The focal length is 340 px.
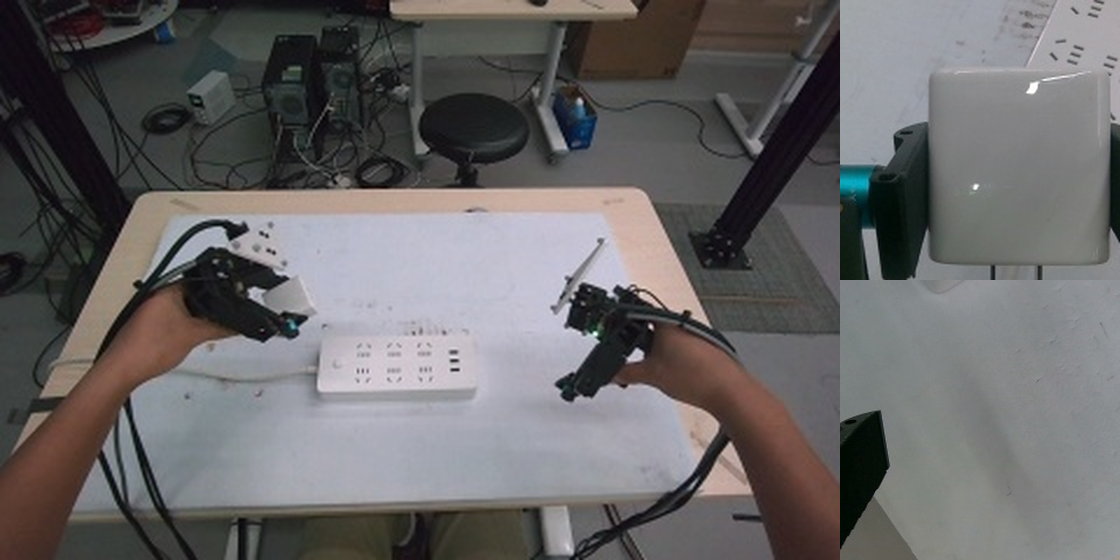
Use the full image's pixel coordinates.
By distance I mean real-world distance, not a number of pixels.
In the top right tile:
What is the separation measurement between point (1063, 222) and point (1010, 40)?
241 mm

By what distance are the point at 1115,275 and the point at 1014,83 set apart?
0.673 ft

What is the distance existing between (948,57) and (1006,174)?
24.0 centimetres

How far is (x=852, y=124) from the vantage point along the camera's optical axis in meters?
0.30

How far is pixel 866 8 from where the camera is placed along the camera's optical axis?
334 millimetres

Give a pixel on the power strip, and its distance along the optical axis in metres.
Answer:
(1114, 16), 0.255 metres

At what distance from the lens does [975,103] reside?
80 millimetres

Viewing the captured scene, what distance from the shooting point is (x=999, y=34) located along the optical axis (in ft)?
0.98

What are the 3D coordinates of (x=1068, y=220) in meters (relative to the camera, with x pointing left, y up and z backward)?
(-0.021, -0.019, -0.080)

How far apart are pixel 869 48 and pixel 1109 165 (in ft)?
0.95

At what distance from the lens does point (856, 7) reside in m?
0.34

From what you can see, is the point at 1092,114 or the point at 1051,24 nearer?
the point at 1092,114

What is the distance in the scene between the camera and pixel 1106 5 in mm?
259

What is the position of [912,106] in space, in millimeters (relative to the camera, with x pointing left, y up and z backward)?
(58, 28, -296)

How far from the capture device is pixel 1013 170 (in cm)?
7.9

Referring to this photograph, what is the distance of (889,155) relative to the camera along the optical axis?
28.7cm

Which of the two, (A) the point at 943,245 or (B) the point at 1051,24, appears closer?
(A) the point at 943,245

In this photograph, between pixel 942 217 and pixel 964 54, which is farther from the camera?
pixel 964 54
